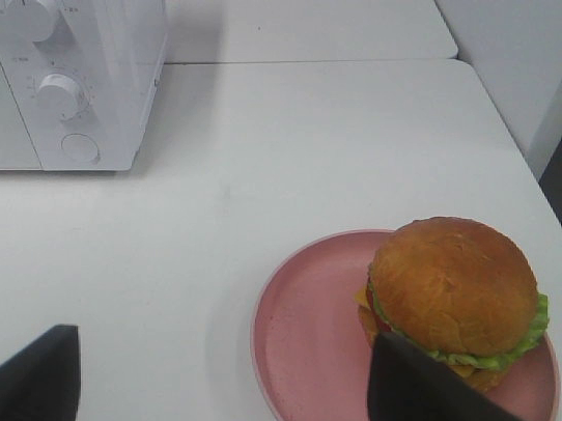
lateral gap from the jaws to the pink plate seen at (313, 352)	2.6 inches to the right.
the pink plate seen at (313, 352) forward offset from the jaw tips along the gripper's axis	9.0 inches.
